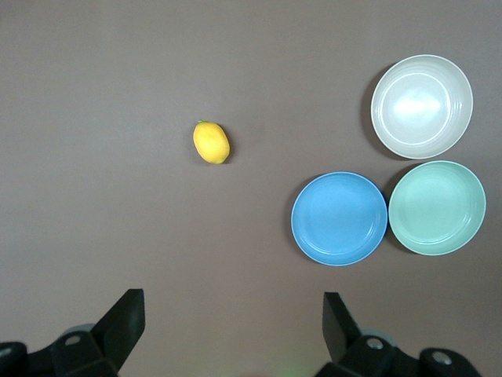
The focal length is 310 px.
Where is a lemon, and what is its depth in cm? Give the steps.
Position in the image: (209, 137)
Endpoints: (200, 121), (221, 163)
Size in pixels = √((221 - 200)² + (163 - 121)²) = 47 px
Physical size ≈ 9.0 cm
Depth = focal length · physical size / size in pixels = 310 · 9.0 / 47 = 59.4 cm
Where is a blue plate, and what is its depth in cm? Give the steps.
Position in the image: (339, 215)
Endpoints: (291, 219), (387, 219)
Size in pixels = 387 - 291 = 96 px
Physical size ≈ 19.7 cm
Depth = focal length · physical size / size in pixels = 310 · 19.7 / 96 = 63.6 cm
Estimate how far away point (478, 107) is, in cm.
60.7
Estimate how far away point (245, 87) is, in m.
0.61
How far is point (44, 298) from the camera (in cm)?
68.5
